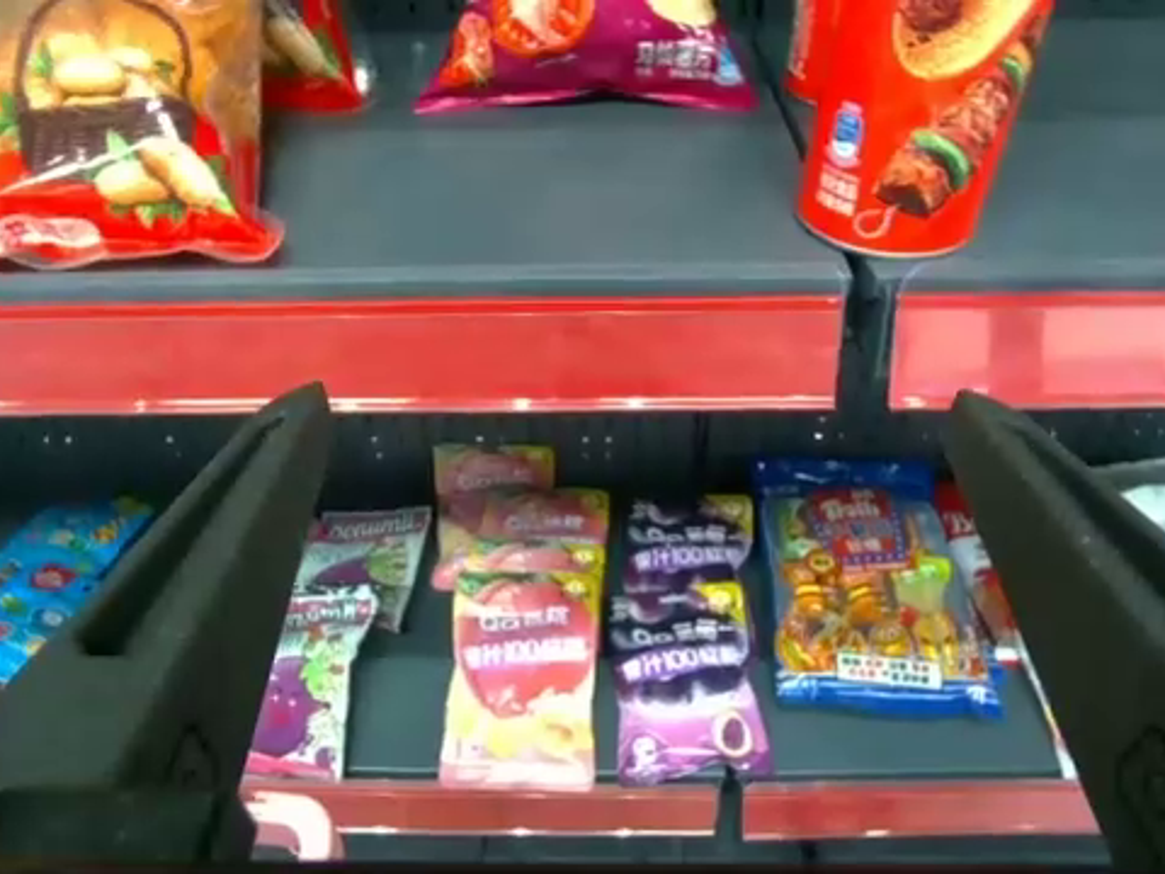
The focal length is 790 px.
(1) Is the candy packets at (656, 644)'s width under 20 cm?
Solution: Yes
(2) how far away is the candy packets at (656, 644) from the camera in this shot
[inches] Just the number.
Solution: 24.5
